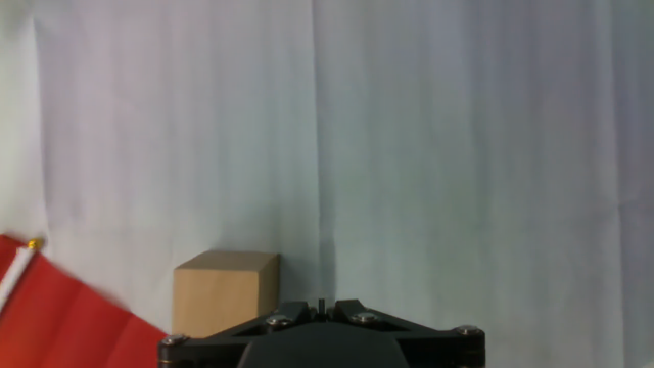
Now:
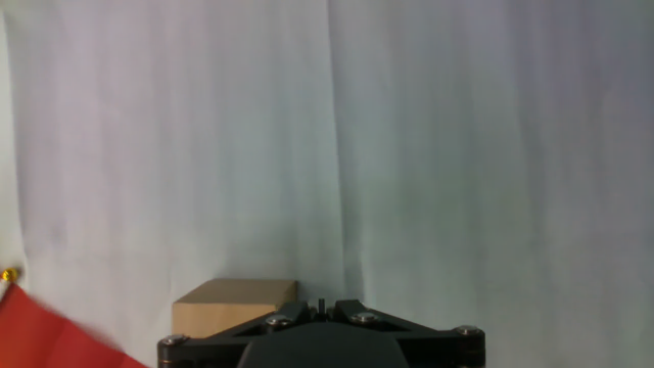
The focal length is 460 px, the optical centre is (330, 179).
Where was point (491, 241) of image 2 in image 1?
[442, 225]
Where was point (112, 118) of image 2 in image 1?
[124, 112]
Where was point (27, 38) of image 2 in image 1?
[49, 40]
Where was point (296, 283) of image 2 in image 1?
[279, 256]
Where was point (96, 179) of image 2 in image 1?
[109, 164]
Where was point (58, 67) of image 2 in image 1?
[77, 67]
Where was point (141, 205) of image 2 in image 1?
[148, 188]
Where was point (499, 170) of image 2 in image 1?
[451, 165]
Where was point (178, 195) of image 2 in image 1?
[179, 180]
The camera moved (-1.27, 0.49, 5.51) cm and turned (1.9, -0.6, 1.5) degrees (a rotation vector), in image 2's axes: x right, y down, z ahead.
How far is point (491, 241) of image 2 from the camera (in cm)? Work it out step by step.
In image 1: (442, 225)
Lens distortion: small
With the camera's turn undone = (442, 225) rotated by (-1.9, 0.6, -1.5) degrees = (449, 238)
Disparity in x = 449 − 491 = -42 px
Pixels from centre = 449 − 330 = 119 px
Depth = (focal length × move right − pixels from centre × move ahead) / disparity = (460 × (-1.27) − 119 × 5.51) / (-42) = (-584.2 − 655.69) / (-42) = -1239.89 / (-42) = 29.5 cm
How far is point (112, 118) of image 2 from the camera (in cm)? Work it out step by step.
In image 1: (124, 112)
Lens distortion: small
With the camera's turn undone = (124, 112) rotated by (-1.9, 0.6, -1.5) degrees = (129, 133)
Disparity in x = 129 − 112 = 17 px
Pixels from centre = 129 − 330 = -201 px
Depth = (focal length × move right − pixels from centre × move ahead) / disparity = (460 × (-1.27) − (-201) × 5.51) / 17 = (-584.2 − (-1107.51)) / 17 = 523.31 / 17 = 30.8 cm
